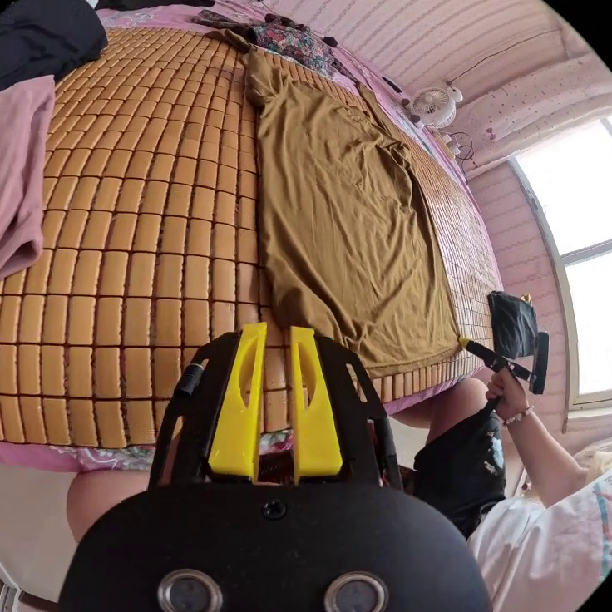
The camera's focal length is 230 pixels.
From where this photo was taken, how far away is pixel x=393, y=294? Pixel x=393, y=294 sits about 40.0 cm away.
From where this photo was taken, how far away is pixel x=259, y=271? Pixel x=259, y=271 sits about 26.4 cm away.
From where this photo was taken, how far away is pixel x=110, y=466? Pixel x=110, y=466 sits about 14.3 cm away.
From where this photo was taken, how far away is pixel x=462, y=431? Pixel x=462, y=431 sits about 44.1 cm away.
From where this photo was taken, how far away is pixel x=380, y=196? Pixel x=380, y=196 sits about 48.1 cm away.
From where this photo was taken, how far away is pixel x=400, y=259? Pixel x=400, y=259 sits about 44.5 cm away.
